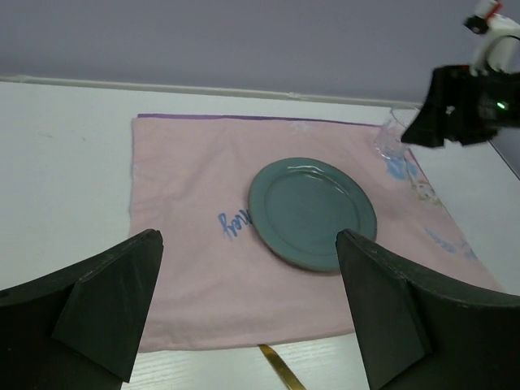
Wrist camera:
Distance from the jaw tips to the plate at (304, 201) along the approach axis?
Answer: 0.255 metres.
Sideways distance, fingertips to the pink placemat at (226, 294)?
Answer: Left: 0.042 metres.
Is the plate at (304, 201) right of the gripper or left of it?
Answer: Right.
Moving forward 0.2 metres along where it's aimed, does the hand stay short of the pink placemat at (226, 294)? (yes/no)
Answer: No.
